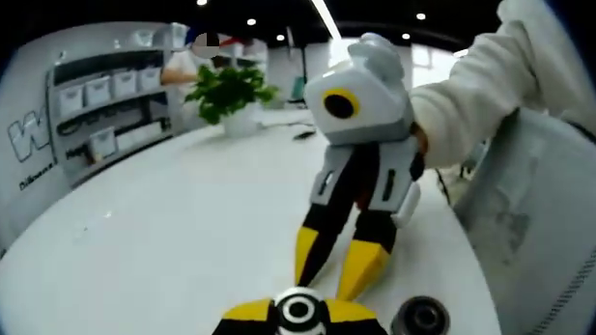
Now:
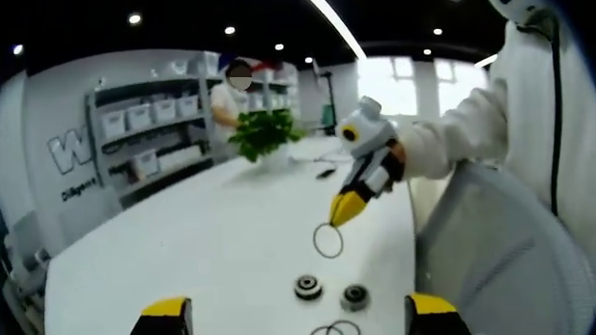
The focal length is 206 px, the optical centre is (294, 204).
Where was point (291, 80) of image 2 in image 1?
[260, 57]
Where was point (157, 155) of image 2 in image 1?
[116, 134]
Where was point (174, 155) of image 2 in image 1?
[133, 134]
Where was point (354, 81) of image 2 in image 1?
[325, 61]
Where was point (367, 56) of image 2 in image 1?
[342, 36]
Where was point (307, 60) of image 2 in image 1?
[279, 37]
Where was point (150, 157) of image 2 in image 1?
[107, 136]
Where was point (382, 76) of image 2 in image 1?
hidden
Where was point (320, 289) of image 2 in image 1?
hidden
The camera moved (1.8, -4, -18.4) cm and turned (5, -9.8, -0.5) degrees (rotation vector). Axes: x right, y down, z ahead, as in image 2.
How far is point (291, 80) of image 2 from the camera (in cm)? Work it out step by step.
In image 1: (260, 57)
Lens distortion: too large to triangulate
Depth ≈ 408.8 cm
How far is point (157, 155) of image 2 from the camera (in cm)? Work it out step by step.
In image 1: (116, 134)
Lens distortion: too large to triangulate
Depth ≈ 229.1 cm
